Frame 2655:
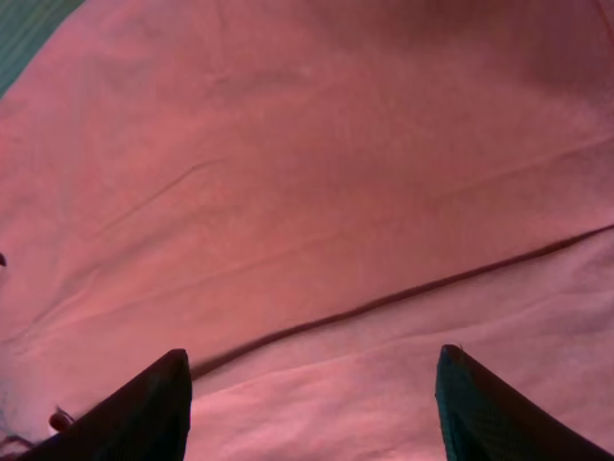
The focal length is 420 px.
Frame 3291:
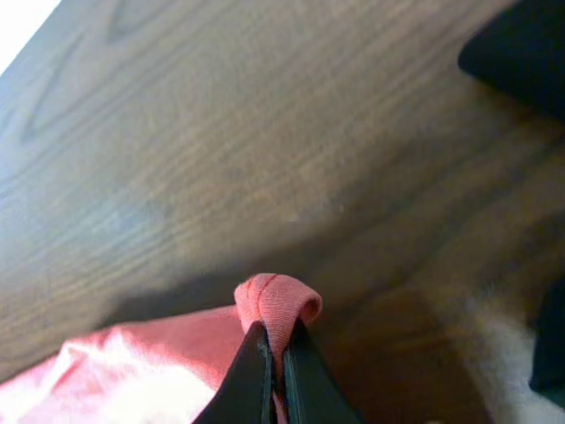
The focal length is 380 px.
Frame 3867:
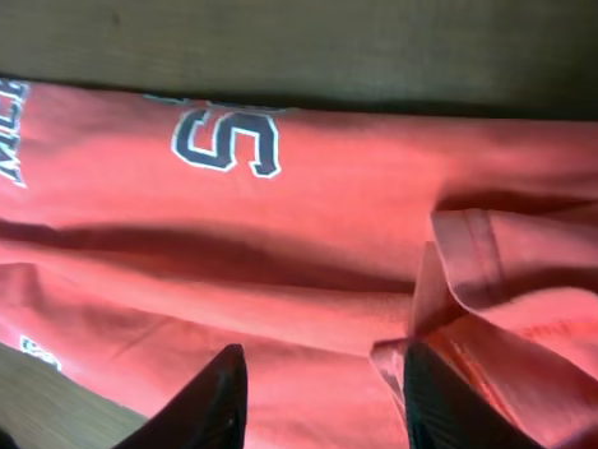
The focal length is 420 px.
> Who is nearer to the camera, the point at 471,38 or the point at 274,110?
The point at 471,38
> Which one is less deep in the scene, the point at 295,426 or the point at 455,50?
The point at 455,50
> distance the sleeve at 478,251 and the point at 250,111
10.6 centimeters
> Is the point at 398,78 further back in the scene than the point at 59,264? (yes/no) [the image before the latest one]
No
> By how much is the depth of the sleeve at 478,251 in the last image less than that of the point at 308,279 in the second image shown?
3.4 centimeters
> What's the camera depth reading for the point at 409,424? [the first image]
23.4 centimeters
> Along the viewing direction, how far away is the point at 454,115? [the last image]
15.4 centimeters
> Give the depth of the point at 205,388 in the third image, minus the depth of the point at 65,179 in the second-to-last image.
-22.3 centimeters
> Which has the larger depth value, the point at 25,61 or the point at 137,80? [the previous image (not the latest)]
The point at 25,61
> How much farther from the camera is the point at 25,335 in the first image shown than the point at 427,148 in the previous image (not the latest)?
22.3 centimeters
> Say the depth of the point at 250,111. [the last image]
17.5 centimeters
